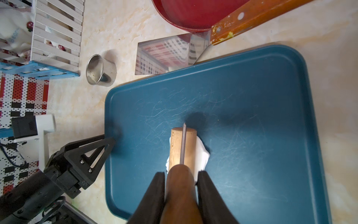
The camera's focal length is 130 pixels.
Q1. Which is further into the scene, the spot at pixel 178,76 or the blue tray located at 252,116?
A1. The spot at pixel 178,76

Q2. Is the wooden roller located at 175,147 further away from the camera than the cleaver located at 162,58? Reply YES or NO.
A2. NO

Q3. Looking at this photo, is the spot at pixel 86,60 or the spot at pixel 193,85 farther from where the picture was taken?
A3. The spot at pixel 86,60

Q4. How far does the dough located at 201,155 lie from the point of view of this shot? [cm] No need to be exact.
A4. Roughly 19 centimetres

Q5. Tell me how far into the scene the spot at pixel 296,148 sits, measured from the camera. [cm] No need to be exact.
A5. Roughly 15 centimetres

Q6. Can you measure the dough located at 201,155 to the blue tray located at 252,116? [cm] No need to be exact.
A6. Roughly 9 centimetres

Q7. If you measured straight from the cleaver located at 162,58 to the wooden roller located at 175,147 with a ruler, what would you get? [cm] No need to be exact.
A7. Roughly 17 centimetres

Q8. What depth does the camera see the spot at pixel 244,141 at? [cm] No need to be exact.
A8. Roughly 18 centimetres

